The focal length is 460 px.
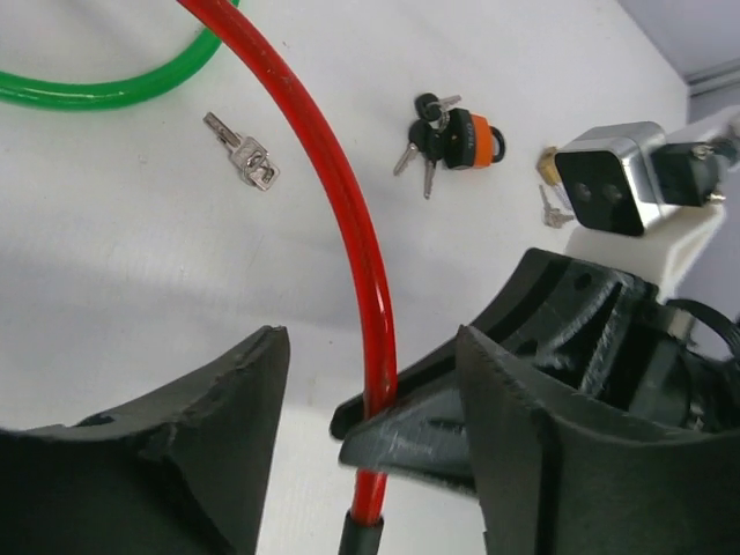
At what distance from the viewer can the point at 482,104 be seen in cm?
40.1

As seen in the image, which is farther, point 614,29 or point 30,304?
point 614,29

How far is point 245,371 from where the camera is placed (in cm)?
10.2

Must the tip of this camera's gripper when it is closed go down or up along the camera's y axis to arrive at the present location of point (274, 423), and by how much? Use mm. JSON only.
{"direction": "down", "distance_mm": 23}

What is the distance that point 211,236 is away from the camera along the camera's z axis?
0.853 feet

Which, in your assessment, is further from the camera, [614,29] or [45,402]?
[614,29]

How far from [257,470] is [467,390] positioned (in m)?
0.060

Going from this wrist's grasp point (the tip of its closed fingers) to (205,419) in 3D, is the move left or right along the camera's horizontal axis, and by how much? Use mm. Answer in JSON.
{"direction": "left", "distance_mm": 29}

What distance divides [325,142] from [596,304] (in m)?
0.110

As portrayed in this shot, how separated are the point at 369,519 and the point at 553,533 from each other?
0.125m

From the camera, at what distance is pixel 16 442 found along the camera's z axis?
0.042m

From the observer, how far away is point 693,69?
68.0cm

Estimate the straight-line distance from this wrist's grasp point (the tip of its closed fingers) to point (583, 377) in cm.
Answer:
7.9

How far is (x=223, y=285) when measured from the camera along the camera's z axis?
264 millimetres

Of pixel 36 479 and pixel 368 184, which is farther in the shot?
pixel 368 184

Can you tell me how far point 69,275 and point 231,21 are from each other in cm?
15.1

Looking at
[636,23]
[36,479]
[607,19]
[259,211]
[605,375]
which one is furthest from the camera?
[636,23]

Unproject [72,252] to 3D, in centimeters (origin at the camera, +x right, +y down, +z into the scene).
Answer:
(-14.6, -1.4, 22.0)

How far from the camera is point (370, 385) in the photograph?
171mm

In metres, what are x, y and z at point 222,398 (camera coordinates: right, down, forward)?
(-0.028, 0.022, 0.087)

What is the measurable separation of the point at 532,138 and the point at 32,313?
1.385 feet

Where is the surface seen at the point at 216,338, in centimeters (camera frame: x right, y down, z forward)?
(-8.8, 3.2, 26.0)

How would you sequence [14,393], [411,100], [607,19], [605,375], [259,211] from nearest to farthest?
1. [605,375]
2. [14,393]
3. [259,211]
4. [411,100]
5. [607,19]

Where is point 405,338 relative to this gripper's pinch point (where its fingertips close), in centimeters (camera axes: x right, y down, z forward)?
(2.6, 2.4, 19.1)

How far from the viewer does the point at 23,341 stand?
208 mm

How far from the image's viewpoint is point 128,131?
236mm

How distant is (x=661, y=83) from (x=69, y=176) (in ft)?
2.347
